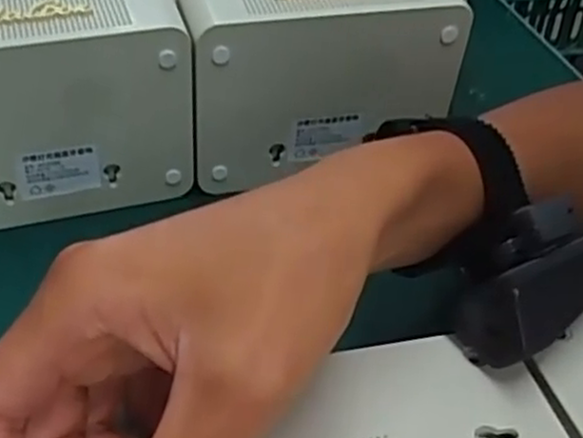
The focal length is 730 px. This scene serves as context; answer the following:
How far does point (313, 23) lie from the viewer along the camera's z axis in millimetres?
349

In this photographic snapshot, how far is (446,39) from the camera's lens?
37.5 centimetres

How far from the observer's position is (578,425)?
243 millimetres

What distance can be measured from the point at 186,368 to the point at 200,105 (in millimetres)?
205

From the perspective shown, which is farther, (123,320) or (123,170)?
(123,170)

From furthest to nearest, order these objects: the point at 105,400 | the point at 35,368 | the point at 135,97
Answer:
the point at 135,97 → the point at 105,400 → the point at 35,368

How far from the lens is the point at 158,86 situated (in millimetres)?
348

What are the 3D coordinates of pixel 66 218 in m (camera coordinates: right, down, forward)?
(-0.119, 0.000, 0.378)

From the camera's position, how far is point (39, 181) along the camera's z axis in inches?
14.17

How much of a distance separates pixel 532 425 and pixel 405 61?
0.659 feet

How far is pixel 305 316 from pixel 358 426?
6.3 centimetres

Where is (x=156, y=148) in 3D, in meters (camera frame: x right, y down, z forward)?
(-0.069, -0.036, 0.372)

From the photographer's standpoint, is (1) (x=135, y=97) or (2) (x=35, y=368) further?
(1) (x=135, y=97)

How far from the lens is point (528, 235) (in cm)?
25.1

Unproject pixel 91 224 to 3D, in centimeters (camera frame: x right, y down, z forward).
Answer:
(-10.7, 0.3, 38.7)

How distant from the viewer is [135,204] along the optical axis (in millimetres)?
389

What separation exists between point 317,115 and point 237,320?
8.58 inches

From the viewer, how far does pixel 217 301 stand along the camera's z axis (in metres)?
0.187

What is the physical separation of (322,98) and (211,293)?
21.4 cm

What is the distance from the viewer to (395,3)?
358mm

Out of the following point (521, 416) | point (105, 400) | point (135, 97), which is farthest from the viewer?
point (135, 97)

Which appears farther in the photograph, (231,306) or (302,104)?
(302,104)

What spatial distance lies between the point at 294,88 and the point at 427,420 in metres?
0.190
